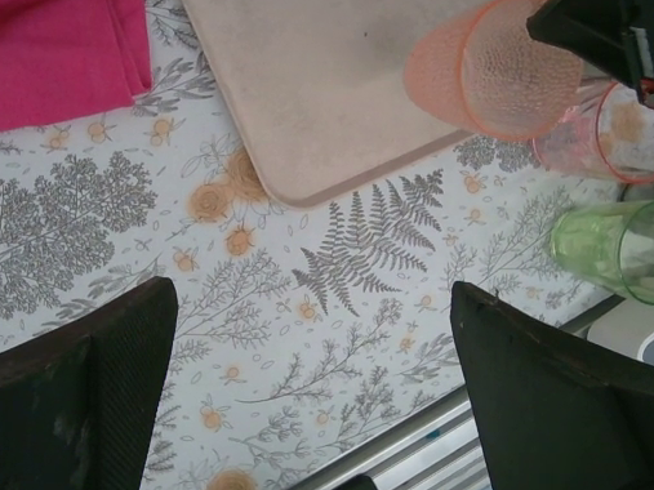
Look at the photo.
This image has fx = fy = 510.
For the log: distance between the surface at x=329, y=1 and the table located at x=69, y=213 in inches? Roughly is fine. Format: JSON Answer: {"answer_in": 10}
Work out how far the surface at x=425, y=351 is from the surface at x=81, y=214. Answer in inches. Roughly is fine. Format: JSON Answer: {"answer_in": 12}
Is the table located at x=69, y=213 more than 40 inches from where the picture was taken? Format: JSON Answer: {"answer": false}
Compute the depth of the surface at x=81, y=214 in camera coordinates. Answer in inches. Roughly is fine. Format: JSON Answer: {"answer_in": 15}
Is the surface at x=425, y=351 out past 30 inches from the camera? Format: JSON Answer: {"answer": false}
